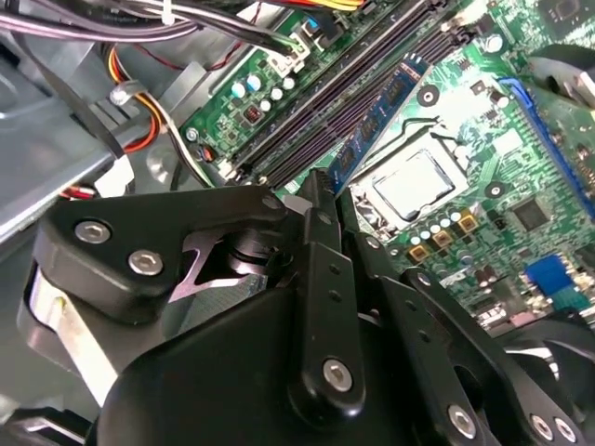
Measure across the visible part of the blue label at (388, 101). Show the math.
Physical size ≈ 5.8 cm
Endpoints: (333, 182), (419, 56)
Apparent size = sqrt((419 - 333)^2 + (182 - 56)^2) = 153 px
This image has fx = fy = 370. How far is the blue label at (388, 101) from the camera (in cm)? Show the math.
Distance from the camera = focal length * physical size / apparent size = 370 * 5.8 / 153 = 14.0 cm
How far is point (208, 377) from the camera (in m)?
0.062
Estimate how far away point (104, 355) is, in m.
0.066
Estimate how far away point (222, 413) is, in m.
0.057
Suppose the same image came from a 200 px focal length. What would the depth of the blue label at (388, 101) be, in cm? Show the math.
Distance from the camera = focal length * physical size / apparent size = 200 * 5.8 / 153 = 7.6 cm
